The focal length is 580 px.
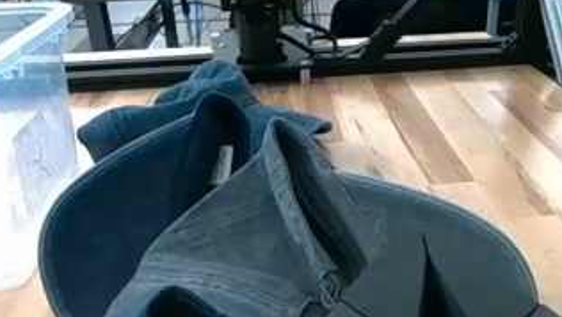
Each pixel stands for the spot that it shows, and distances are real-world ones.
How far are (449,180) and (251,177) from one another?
198mm

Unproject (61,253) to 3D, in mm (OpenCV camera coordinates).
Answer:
(-123, 54, 352)

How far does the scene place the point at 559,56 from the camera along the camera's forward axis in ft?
2.300

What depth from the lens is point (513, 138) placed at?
1.828ft

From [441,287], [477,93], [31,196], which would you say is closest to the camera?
[441,287]

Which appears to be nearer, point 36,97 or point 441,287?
point 441,287

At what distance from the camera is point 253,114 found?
0.524 metres

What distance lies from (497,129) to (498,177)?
10.9cm

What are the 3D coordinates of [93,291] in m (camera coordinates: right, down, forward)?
(-0.106, 0.076, 0.354)

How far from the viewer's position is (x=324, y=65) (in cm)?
76.7

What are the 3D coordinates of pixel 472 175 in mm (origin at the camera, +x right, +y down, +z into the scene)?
(170, 15, 494)

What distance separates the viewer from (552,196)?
45.0 cm

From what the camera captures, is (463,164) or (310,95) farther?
(310,95)

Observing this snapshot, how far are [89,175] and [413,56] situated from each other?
20.69 inches

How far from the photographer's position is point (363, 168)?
20.55 inches

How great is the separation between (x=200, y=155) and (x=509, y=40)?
54.1 centimetres

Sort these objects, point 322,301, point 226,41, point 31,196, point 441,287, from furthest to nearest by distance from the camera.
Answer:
1. point 226,41
2. point 31,196
3. point 322,301
4. point 441,287

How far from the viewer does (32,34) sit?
38.8cm

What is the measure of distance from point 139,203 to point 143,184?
13 mm

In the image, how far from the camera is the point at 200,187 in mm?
418

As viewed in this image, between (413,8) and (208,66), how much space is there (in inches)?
11.17

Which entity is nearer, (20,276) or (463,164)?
(20,276)

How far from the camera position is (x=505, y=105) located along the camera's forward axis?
639mm
